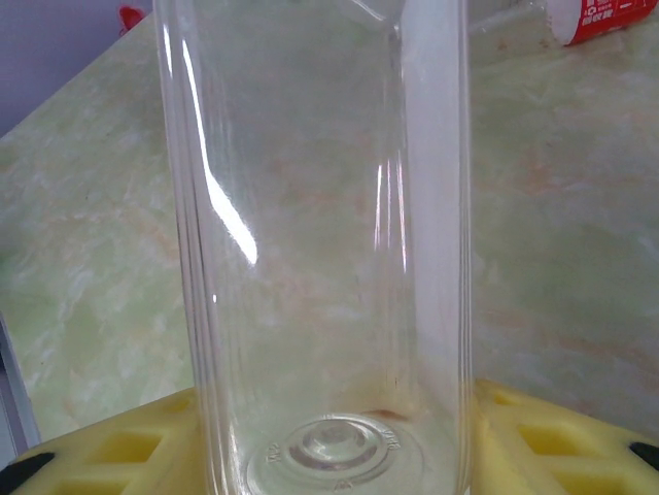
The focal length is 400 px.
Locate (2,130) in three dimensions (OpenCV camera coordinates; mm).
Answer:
(-483, -172, 582)

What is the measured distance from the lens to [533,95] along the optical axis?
0.278 meters

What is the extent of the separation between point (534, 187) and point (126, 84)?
0.477 m

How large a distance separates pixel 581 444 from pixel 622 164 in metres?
0.225

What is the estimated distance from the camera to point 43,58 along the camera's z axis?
57.2 centimetres

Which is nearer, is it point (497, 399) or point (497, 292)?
point (497, 399)

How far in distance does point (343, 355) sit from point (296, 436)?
0.164 feet

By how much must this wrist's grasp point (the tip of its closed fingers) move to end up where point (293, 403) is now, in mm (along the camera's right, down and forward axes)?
(-24, 51, 134)

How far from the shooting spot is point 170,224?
33.5cm

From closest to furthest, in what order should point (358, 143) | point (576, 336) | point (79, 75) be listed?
point (576, 336) < point (358, 143) < point (79, 75)

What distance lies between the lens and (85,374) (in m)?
0.287

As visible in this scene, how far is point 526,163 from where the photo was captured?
254mm

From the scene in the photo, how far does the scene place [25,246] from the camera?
39.0 cm

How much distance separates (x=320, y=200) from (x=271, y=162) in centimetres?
6.0

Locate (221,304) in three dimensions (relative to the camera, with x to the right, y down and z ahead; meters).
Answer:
(-0.075, 0.038, 0.272)

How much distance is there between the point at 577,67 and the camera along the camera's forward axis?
277 millimetres

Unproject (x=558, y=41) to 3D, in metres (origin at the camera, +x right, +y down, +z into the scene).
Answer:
(0.166, -0.151, 0.290)

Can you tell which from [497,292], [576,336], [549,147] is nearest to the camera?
[576,336]

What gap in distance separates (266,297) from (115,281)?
145 mm

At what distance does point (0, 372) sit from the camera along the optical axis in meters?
0.316

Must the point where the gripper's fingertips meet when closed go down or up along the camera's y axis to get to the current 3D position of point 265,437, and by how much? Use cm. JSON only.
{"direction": "down", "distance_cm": 6.6}

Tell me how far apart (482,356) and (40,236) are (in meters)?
0.412

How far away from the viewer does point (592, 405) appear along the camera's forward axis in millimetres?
182

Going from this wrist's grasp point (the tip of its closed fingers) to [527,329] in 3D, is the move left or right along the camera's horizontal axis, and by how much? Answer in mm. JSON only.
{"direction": "right", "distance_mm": 100}

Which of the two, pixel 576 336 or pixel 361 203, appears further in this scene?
pixel 361 203

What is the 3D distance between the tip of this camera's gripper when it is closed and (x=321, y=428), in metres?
0.133

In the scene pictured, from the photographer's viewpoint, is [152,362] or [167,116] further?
[167,116]
